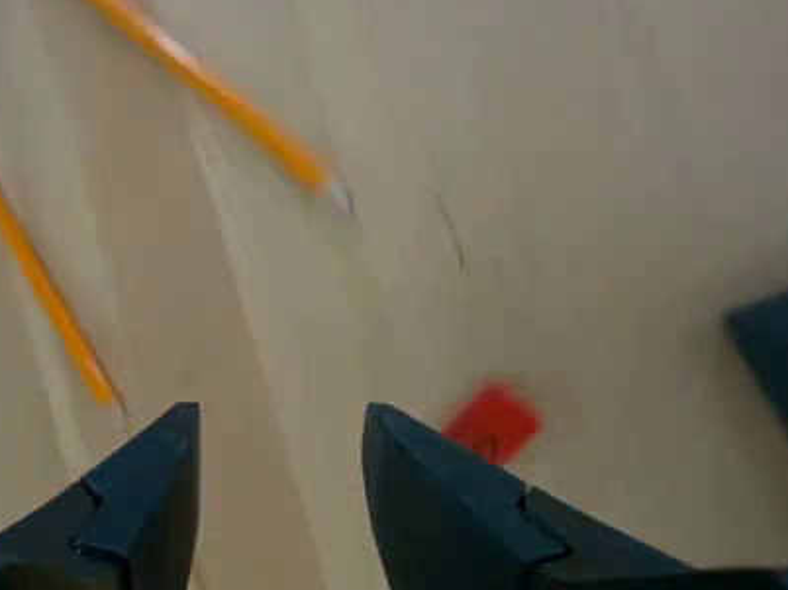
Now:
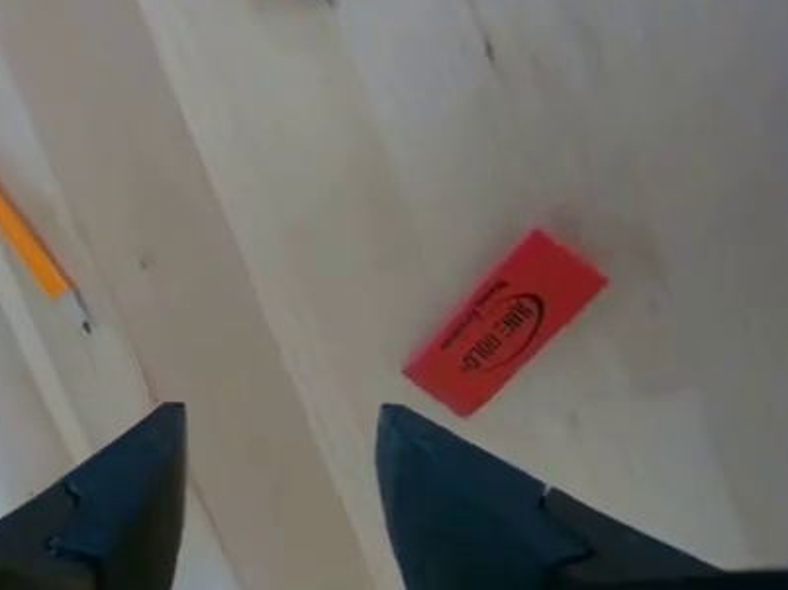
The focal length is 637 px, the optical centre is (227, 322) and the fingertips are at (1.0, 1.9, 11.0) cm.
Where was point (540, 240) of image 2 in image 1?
[495, 384]
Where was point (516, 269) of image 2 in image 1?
[477, 408]
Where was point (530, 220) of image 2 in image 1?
[488, 373]
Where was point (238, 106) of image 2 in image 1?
[277, 273]
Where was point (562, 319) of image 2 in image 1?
[510, 452]
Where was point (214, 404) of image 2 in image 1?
[226, 501]
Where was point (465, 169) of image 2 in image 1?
[442, 332]
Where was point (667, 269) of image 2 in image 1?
[586, 420]
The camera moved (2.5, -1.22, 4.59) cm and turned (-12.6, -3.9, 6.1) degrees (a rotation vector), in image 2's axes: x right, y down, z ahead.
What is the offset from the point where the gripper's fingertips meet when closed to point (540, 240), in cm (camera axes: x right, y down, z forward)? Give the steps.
Match in image 1: (495, 384)
Lens distortion: small, but there's too little parallax to triangulate reliably
Depth ≈ 14.2 cm
Right of the camera = (x - centre x) × depth / focal length = (540 - 227) × 14.2 / 637 = 7.0 cm
Down from the camera = (y - centre y) × depth / focal length = (240 - 322) × 14.2 / 637 = -1.8 cm
From the fingertips = (right, down, depth) - fingertips = (7.0, -1.8, 14.2) - (1.0, 1.9, 11.0) = (6.0, -3.7, 3.2) cm
Between the fingers? no
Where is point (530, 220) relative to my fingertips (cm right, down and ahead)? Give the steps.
Match in image 1: (488, 373)
Lens distortion: small, but there's too little parallax to triangulate reliably
Depth ≈ 14.8 cm
Right of the camera = (x - centre x) × depth / focal length = (530 - 227) × 14.8 / 637 = 7.0 cm
Down from the camera = (y - centre y) × depth / focal length = (220 - 322) × 14.8 / 637 = -2.4 cm
From the fingertips = (right, down, depth) - fingertips = (7.0, -2.4, 14.8) - (1.0, 1.9, 11.0) = (6.0, -4.3, 3.8) cm
Between the fingers? no
